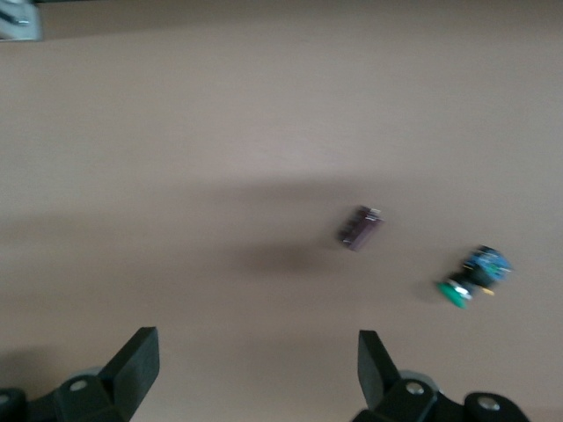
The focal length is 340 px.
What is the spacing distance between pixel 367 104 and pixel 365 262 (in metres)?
0.196

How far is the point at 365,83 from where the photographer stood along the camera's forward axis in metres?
0.404

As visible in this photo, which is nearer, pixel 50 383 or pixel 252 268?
pixel 252 268

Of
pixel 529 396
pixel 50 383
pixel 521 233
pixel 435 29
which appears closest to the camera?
pixel 435 29

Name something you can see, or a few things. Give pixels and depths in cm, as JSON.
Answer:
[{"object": "green-capped button", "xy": [471, 278], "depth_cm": 40.9}]

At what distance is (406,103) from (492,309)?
0.931 feet

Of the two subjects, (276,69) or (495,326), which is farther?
(495,326)

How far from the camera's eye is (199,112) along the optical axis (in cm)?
41.9

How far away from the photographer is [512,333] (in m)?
0.438

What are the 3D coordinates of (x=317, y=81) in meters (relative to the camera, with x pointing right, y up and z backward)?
(0.040, 0.157, -0.407)

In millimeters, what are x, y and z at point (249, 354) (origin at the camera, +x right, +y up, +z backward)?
(-46, -193, -458)

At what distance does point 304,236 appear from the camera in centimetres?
43.3

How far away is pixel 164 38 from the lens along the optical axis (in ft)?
1.342

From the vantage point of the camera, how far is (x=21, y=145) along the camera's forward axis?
435 mm

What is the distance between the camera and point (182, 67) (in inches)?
16.24

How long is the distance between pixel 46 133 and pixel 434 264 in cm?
52.2

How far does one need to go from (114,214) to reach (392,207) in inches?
14.02

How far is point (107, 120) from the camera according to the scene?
1.396ft
